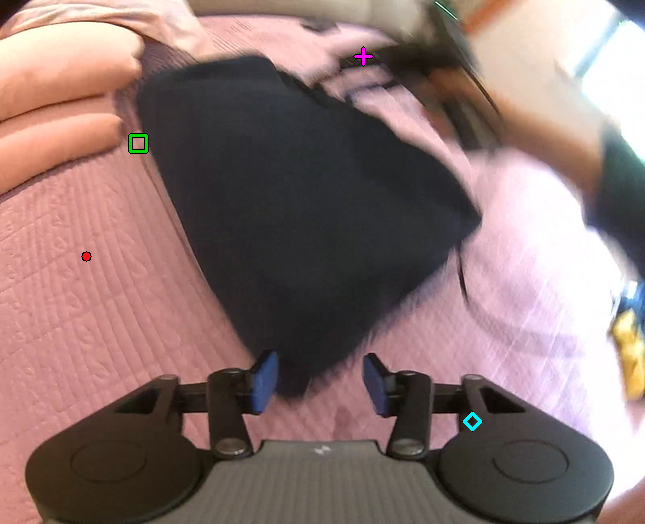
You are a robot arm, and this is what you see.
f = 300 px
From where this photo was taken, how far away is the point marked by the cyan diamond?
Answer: 66 millimeters.
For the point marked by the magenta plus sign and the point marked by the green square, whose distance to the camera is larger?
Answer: The point marked by the green square.
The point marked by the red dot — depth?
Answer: 209 millimeters.
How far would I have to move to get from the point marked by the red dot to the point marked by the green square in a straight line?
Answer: 164 millimeters.
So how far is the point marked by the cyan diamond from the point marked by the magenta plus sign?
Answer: 316 millimeters.
